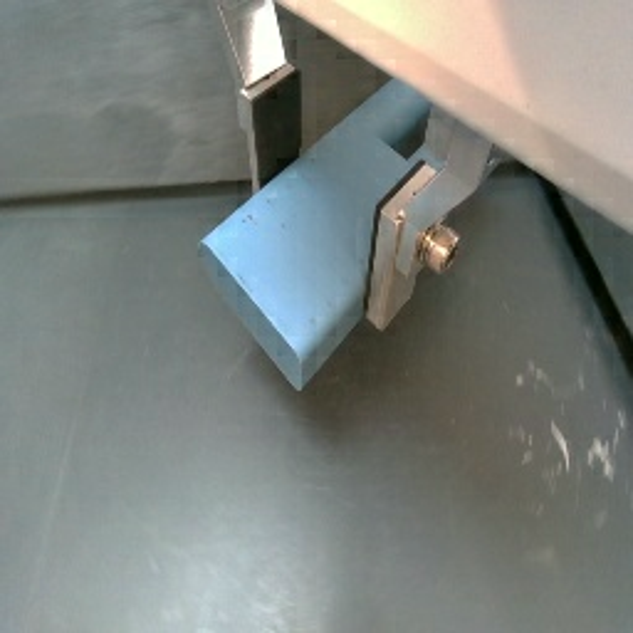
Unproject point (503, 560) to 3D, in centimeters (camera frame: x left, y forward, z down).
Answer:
(-7.0, 13.8, 6.6)

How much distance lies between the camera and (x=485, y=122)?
0.069 metres

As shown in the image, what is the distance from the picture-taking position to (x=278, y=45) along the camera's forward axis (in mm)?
134

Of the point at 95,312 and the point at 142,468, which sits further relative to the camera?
the point at 95,312

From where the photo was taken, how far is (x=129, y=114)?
0.226 metres

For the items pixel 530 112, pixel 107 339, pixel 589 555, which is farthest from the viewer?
pixel 107 339

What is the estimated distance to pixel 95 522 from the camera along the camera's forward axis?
150mm

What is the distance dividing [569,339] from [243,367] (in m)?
0.154

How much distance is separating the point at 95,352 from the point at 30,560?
0.231 feet

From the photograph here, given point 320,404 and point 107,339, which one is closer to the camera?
point 320,404

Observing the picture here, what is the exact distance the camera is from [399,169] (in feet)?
0.508

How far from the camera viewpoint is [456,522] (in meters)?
0.145

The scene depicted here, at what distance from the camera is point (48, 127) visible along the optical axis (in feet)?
0.745

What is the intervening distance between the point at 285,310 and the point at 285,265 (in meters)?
0.013

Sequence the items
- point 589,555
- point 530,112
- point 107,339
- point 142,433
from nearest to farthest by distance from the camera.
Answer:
point 530,112, point 589,555, point 142,433, point 107,339

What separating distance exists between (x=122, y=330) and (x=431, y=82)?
0.172 m

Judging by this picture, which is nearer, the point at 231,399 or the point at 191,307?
the point at 231,399

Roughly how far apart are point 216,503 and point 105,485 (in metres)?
0.047

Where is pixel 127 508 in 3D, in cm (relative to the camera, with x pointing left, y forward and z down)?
(7.2, 15.2, 5.7)

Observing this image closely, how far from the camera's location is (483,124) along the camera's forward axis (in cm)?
7.0

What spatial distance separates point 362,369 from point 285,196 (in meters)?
0.070

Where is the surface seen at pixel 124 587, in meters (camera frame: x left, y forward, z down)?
(0.067, 0.139, 0.074)

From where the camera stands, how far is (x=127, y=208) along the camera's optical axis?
235 mm
